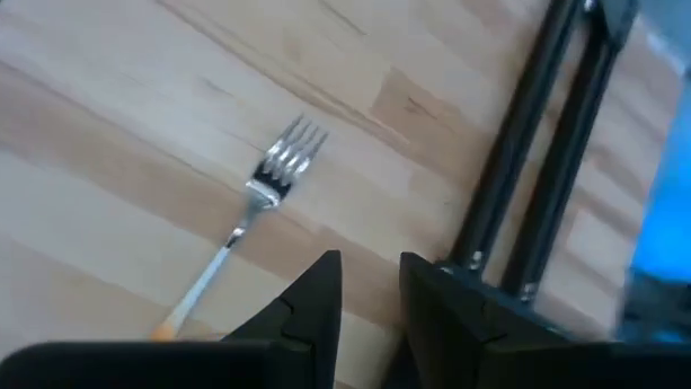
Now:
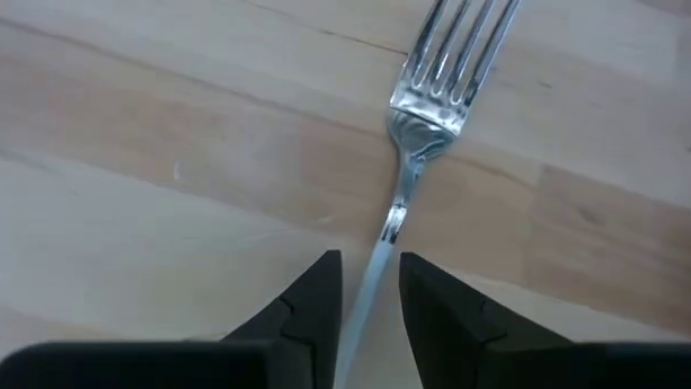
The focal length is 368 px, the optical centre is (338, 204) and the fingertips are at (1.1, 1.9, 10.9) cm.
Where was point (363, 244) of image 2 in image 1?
[215, 244]
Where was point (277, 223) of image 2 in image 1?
[172, 226]
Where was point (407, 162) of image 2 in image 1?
[252, 208]
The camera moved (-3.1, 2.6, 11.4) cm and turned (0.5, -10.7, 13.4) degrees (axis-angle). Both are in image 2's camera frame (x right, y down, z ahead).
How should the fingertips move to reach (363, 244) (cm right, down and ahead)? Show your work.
In image 1: (215, 244)
Lens distortion: small
Without the rotation = (215, 244) rotated by (-0.5, 10.7, -13.4) degrees = (299, 264)
Disparity in x = 299 - 363 = -64 px
Pixels from centre = 299 - 338 = -39 px
Depth = (focal length · move right - pixels from centre · move ahead) / disparity = (368 · (-3.1) - (-39) · 11.4) / (-64) = (-1140.8 - (-444.6)) / (-64) = -696.2 / (-64) = 10.9 cm
Right of the camera = (x - centre x) · depth / focal length = (363 - 338) · 10.9 / 368 = 0.7 cm
Down from the camera = (y - centre y) · depth / focal length = (244 - 204) · 10.9 / 368 = 1.2 cm
From the fingertips = (right, down, depth) - fingertips = (0.7, 1.2, 10.9) - (1.1, 1.9, 10.9) = (-0.4, -0.7, 0.0) cm
Between the fingers? yes
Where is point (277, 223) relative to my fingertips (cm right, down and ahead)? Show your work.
In image 1: (172, 226)
Lens distortion: small
Without the rotation = (172, 226) rotated by (-0.5, 10.7, -13.4) degrees = (258, 256)
Disparity in y = 256 - 223 = 33 px
Pixels from centre = 256 - 204 = 52 px
Depth = (focal length · move down - pixels from centre · move ahead) / disparity = (368 · 2.6 - 52 · 11.4) / 33 = (956.8 - 592.8) / 33 = 364 / 33 = 11.0 cm
Right of the camera = (x - centre x) · depth / focal length = (277 - 338) · 11.0 / 368 = -1.8 cm
Down from the camera = (y - centre y) · depth / focal length = (223 - 204) · 11.0 / 368 = 0.6 cm
From the fingertips = (right, down, depth) - fingertips = (-1.8, 0.6, 11.0) - (1.1, 1.9, 10.9) = (-2.9, -1.3, 0.1) cm
Between the fingers? maybe
